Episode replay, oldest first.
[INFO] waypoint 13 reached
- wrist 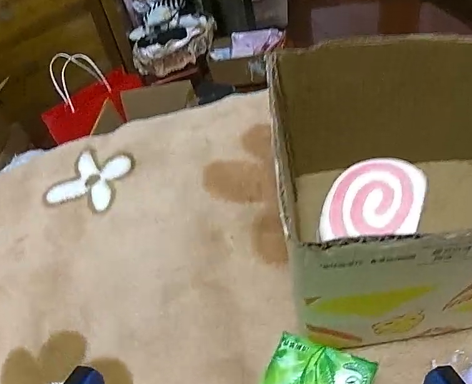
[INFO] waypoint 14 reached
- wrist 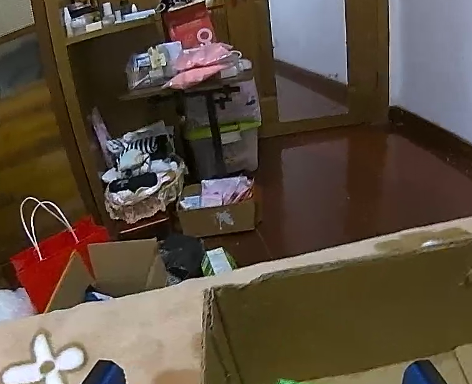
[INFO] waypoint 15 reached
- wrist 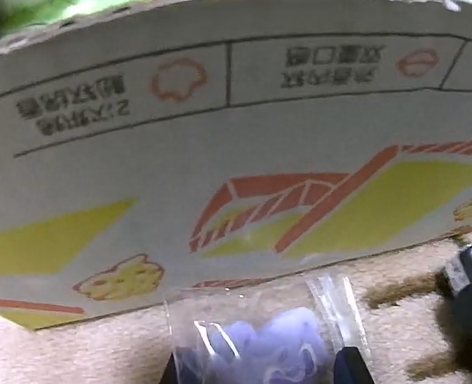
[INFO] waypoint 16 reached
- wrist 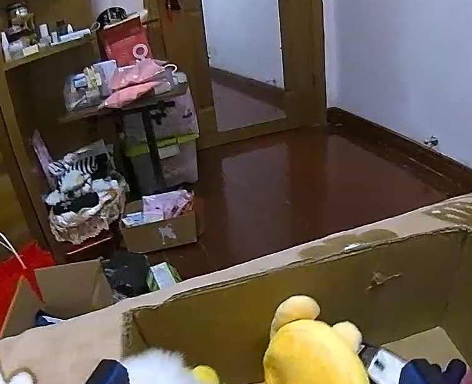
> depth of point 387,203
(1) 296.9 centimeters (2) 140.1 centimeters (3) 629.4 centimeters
(2)
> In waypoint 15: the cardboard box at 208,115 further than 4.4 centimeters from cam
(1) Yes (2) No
(1)
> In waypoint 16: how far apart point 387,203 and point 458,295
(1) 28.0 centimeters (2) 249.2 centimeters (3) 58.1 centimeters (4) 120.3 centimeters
(4)
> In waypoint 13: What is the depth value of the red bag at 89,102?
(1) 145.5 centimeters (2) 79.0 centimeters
(2)
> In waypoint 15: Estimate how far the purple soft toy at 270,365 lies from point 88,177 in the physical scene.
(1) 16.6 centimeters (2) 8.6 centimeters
(2)
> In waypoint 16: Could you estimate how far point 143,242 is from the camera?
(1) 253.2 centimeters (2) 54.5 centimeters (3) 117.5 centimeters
(3)
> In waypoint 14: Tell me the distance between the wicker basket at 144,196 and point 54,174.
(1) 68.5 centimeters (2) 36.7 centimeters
(2)
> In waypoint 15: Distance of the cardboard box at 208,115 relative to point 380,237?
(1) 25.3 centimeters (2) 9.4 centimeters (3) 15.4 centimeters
(2)
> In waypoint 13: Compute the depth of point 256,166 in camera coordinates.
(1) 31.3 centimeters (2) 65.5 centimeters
(1)
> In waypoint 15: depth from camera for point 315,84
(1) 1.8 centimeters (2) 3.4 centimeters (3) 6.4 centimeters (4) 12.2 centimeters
(3)
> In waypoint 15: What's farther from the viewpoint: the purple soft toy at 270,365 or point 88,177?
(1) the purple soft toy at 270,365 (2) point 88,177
(1)
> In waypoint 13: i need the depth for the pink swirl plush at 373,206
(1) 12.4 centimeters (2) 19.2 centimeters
(2)
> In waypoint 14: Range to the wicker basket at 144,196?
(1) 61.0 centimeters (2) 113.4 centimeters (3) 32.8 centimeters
(2)
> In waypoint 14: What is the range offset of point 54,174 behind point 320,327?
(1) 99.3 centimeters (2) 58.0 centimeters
(1)
